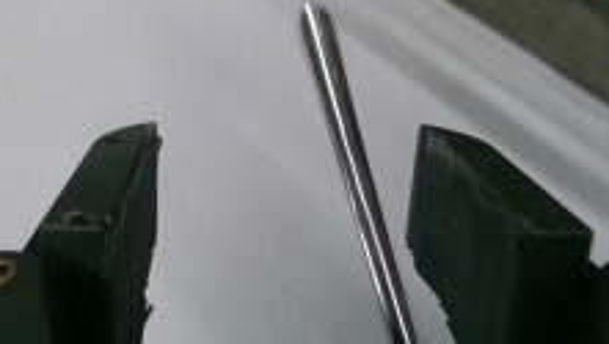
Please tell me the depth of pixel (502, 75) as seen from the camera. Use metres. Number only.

0.188

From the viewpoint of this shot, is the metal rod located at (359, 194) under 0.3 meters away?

Yes.

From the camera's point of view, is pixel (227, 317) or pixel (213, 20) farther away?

pixel (213, 20)

